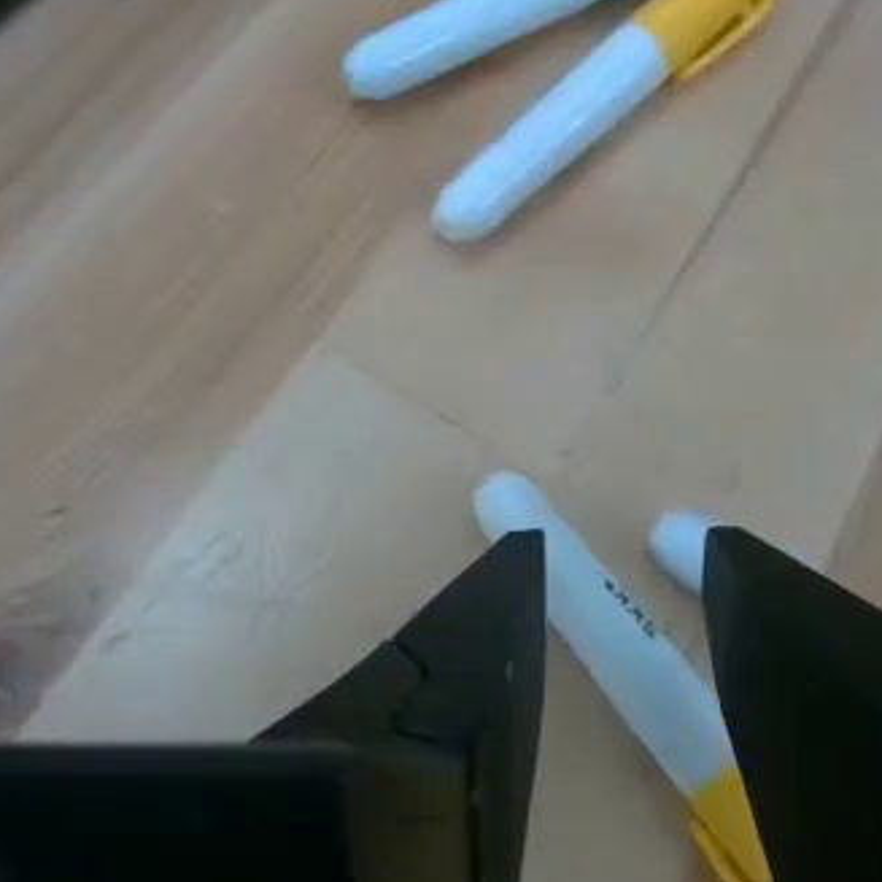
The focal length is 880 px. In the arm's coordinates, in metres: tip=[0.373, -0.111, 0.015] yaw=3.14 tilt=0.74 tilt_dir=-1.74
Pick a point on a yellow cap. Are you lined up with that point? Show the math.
Yellow cap: at (732, 834)
Going straight down, the gripper lands at: (608, 597)
Offset right in the image ≈ 0.016 m
Offset up in the image ≈ -0.031 m
Image right, in the arm's axes = (cos(yaw), sin(yaw)) = (cos(3.14), sin(3.14)) = (-1.000, 0.002)
Image up, in the arm's axes = (-sin(yaw), cos(yaw)) = (-0.002, -1.000)
Move = offset right * image right + offset up * image up = 0.016 * (-1.000, 0.002) + (-0.031) * (-0.002, -1.000) = (-0.016, 0.031) m
New position = tip + move = (0.373, -0.111) + (-0.016, 0.031) = (0.357, -0.080) m
Distance to move = sqrt((-0.016)^2 + 0.031^2) = 0.035 m
Lined up (within 0.02 m)? 0.035 >= 0.02, so no
